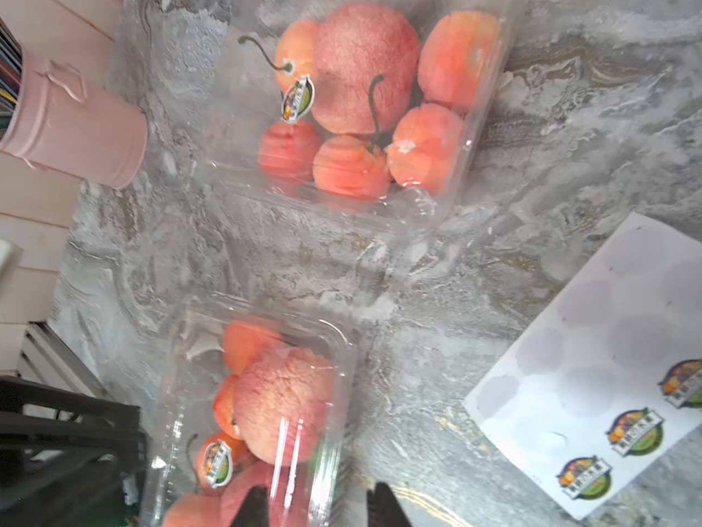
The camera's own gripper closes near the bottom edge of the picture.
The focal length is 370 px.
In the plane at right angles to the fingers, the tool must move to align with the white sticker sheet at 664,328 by 15.0cm to the right and 0.3cm up.
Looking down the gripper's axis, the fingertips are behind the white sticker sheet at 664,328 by 7.8cm.
